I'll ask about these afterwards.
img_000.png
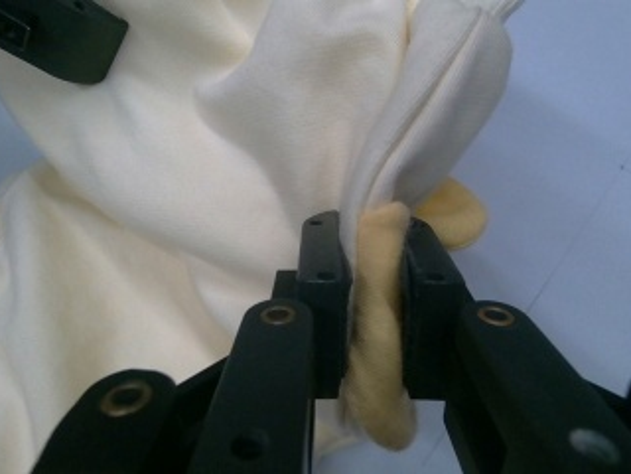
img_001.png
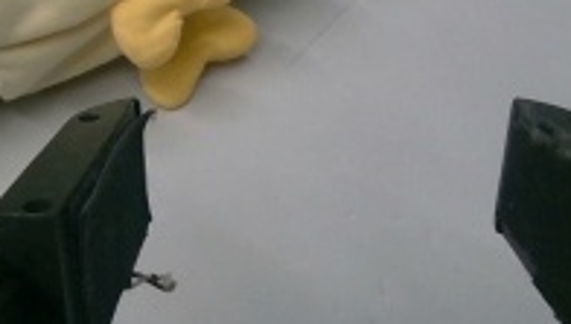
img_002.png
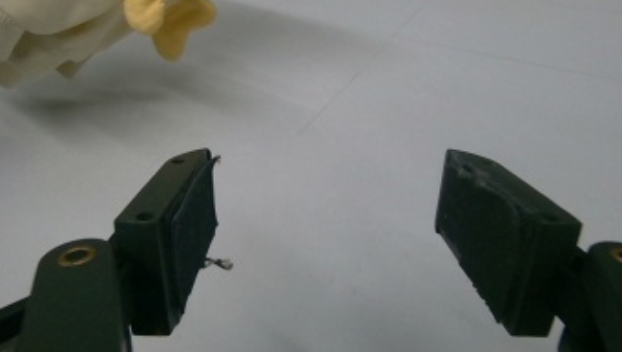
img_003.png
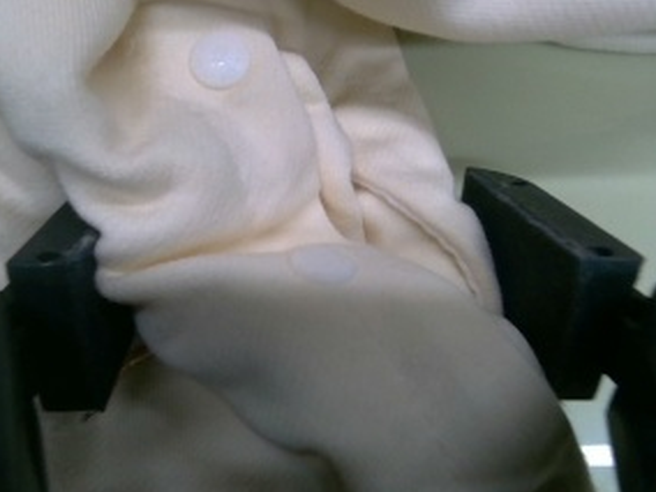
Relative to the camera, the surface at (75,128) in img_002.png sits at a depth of 255 millimeters.
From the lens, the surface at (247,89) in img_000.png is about 95 millimeters away.
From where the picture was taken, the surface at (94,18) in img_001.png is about 211 millimeters away.
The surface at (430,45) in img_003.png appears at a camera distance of 112 millimeters.
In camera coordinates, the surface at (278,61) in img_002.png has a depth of 296 millimeters.
